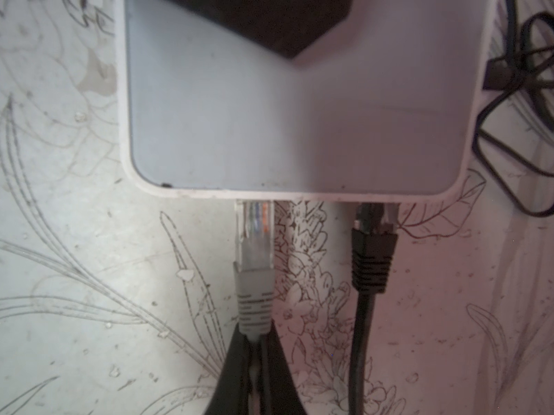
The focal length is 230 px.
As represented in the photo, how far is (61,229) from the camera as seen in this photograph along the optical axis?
0.073 meters

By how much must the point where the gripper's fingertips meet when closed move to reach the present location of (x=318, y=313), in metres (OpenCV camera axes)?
(0.029, -0.005, 0.010)

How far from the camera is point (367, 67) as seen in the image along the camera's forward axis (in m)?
0.068

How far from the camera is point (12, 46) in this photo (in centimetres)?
6.1

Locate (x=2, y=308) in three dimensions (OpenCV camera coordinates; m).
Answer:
(-0.097, 0.034, 0.073)

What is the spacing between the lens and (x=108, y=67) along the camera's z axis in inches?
2.70

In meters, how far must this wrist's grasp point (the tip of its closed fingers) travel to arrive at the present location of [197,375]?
0.028

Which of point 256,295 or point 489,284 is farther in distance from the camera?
point 489,284

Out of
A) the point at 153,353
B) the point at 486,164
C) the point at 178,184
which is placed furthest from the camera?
the point at 486,164

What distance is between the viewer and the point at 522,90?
109mm

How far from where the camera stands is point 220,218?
3.40 inches

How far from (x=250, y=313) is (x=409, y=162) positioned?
6.8 cm

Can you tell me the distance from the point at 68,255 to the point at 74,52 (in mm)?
63

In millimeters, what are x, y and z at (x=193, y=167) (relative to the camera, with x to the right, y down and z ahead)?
(-23, -10, 61)

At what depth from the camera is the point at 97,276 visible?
0.079 m

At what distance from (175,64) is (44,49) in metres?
0.048

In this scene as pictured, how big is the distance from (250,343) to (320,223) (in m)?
0.049

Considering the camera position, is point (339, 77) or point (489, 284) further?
point (489, 284)

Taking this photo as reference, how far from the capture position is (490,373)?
0.453 ft

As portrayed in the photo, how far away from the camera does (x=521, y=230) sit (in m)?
0.124

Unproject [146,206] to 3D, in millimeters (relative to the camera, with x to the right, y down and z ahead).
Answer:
(-47, 0, 79)

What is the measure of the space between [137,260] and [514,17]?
168 millimetres

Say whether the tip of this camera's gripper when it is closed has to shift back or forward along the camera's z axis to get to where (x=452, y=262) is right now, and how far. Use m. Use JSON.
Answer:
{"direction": "forward", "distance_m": 0.023}

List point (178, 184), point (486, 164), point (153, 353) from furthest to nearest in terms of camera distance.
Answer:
1. point (486, 164)
2. point (153, 353)
3. point (178, 184)

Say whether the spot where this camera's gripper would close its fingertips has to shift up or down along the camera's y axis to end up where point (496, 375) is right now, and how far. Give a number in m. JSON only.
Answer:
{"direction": "down", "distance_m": 0.035}

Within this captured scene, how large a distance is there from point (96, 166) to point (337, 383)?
133 millimetres

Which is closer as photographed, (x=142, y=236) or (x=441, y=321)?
(x=142, y=236)
